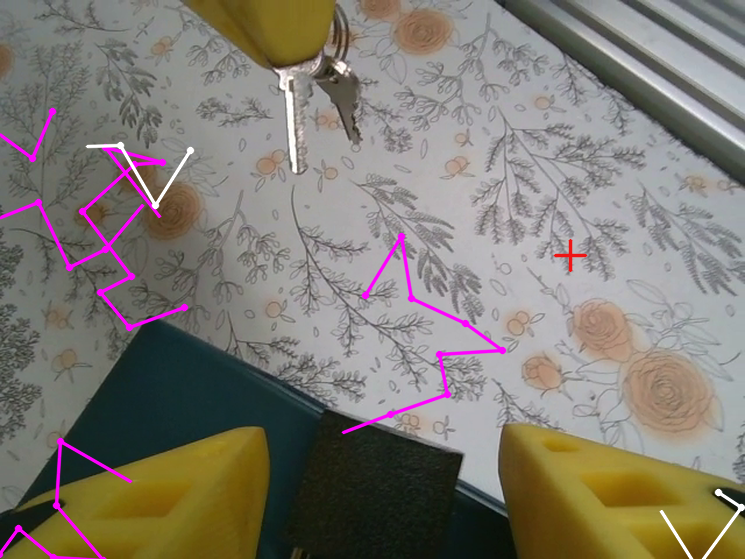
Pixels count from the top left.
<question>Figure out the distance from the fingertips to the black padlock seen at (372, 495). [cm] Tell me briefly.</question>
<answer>My estimate: 1.0 cm.</answer>
